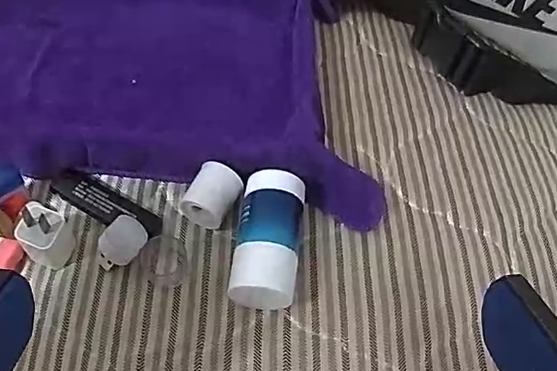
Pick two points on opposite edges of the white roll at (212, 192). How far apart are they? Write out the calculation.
Real size: about 4.2 cm
Opposite edges: (193, 223), (229, 167)
Size in pixels = sqrt((229 - 193)^2 + (223 - 167)^2) = 67 px
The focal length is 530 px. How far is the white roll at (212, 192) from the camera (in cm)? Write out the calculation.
Depth = focal length * real size / size in pixels = 530 * 4.2 / 67 = 33.2 cm
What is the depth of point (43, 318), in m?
0.276
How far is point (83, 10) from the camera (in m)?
0.463
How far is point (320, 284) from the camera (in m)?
0.296
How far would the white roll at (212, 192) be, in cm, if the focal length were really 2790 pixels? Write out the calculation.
Depth = focal length * real size / size in pixels = 2790 * 4.2 / 67 = 174.9 cm
